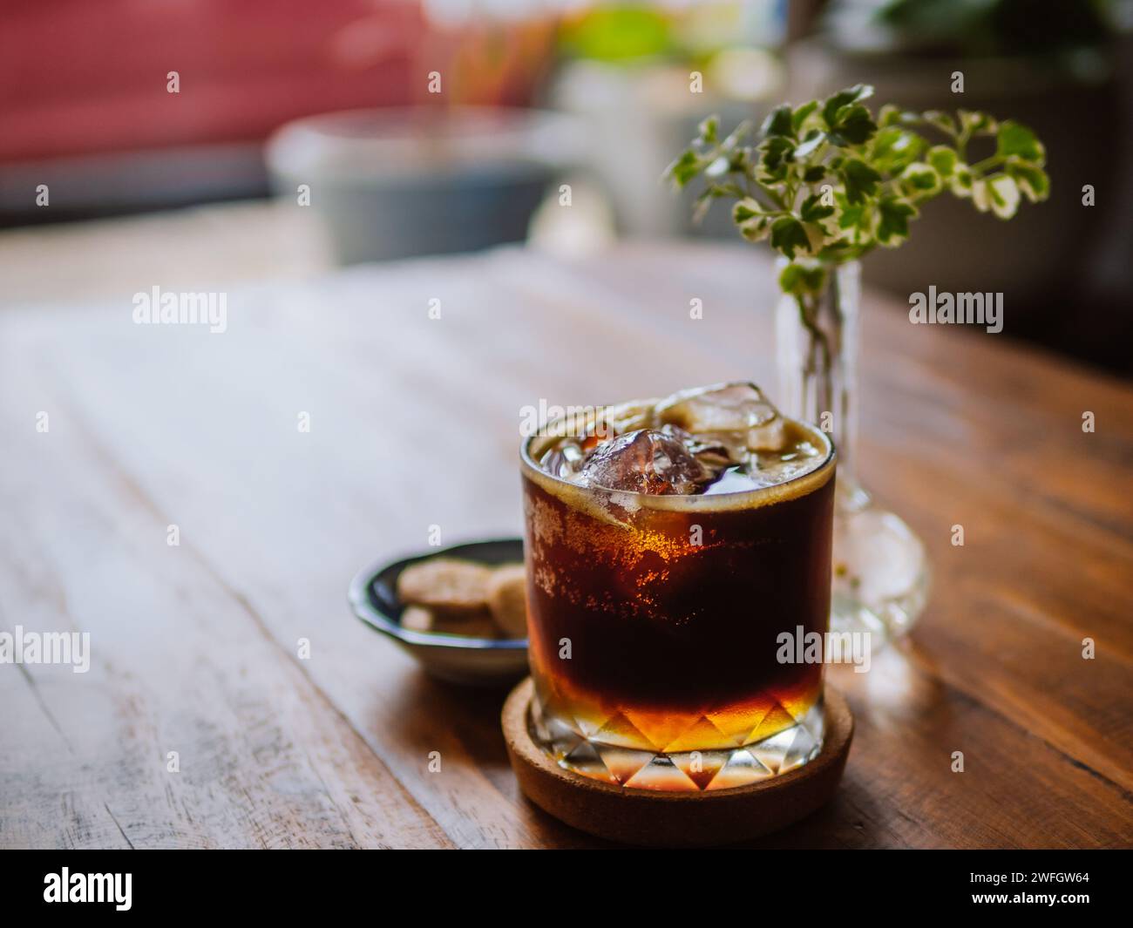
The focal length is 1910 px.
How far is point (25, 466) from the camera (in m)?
0.813
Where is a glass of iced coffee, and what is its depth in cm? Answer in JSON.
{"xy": [678, 587], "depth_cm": 51.5}
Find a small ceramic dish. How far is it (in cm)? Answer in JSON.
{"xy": [435, 645], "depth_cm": 59.6}
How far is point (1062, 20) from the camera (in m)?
1.457
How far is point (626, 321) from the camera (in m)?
1.013
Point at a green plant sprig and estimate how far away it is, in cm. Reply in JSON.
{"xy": [852, 176], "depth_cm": 54.9}
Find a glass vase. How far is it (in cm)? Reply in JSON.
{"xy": [831, 407], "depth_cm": 62.3}
